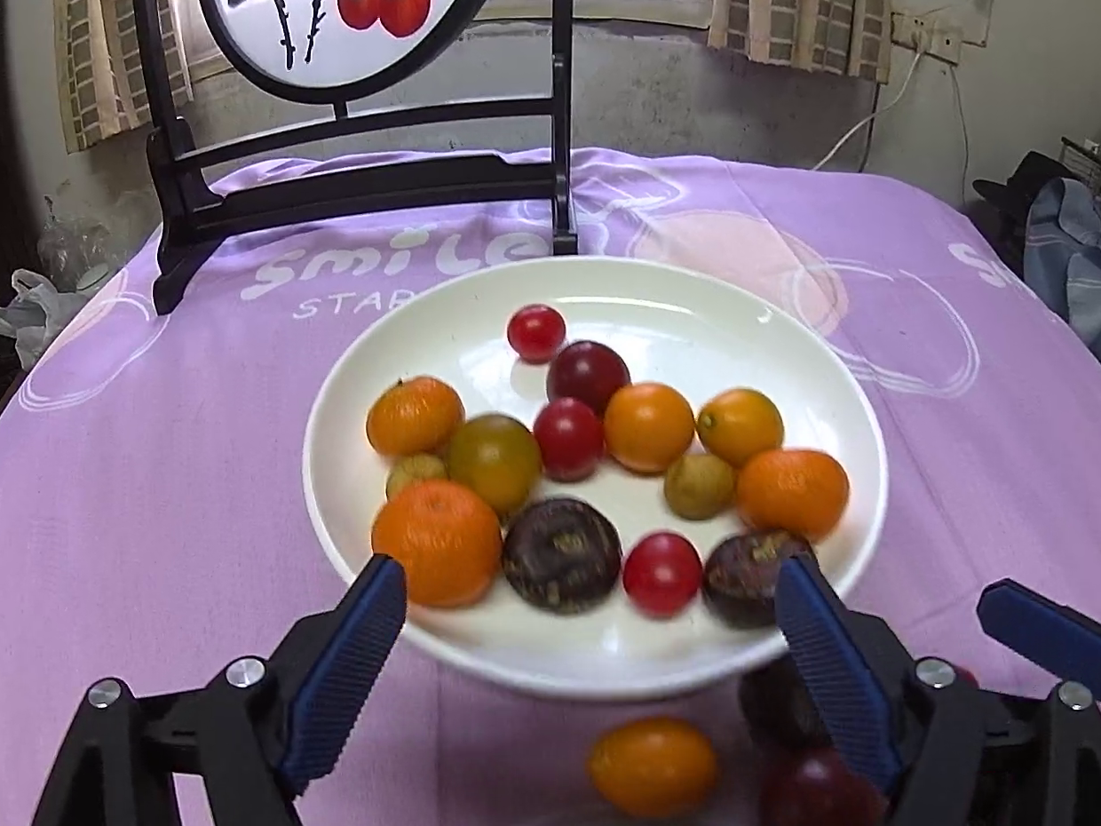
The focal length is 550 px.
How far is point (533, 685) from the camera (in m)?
0.144
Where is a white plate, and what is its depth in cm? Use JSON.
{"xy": [693, 333], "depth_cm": 30.6}
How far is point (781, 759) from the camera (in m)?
0.150
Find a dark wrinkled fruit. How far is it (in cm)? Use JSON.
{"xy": [560, 546], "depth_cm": 18.7}
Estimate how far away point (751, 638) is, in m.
0.167
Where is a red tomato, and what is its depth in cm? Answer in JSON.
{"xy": [664, 566], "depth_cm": 17.8}
